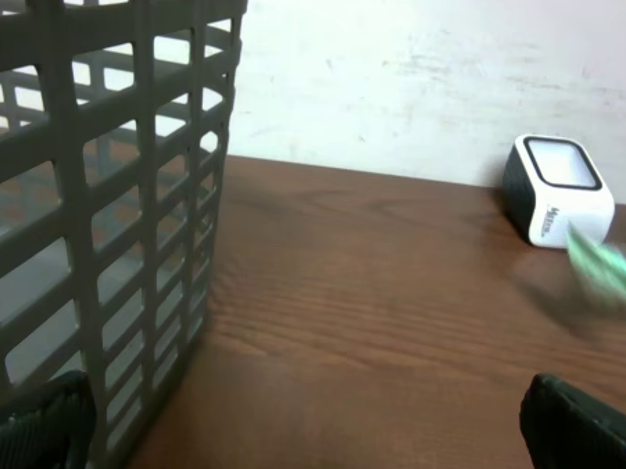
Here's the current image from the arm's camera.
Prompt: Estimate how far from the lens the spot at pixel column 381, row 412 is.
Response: 291mm

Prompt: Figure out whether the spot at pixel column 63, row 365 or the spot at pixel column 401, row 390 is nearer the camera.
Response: the spot at pixel column 63, row 365

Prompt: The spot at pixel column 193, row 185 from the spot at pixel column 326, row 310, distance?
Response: 193mm

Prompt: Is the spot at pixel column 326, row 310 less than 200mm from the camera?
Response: no

